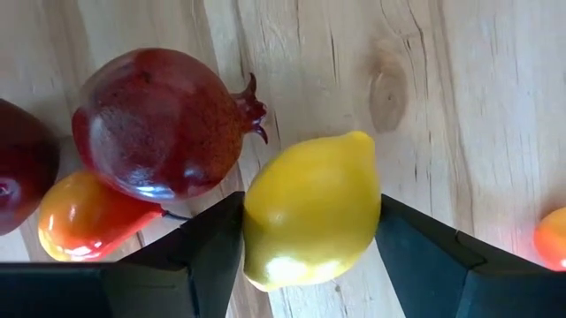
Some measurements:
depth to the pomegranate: 7.1 centimetres
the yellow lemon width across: 4.4 centimetres
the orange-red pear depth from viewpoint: 8.6 centimetres
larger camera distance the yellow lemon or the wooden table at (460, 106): the wooden table
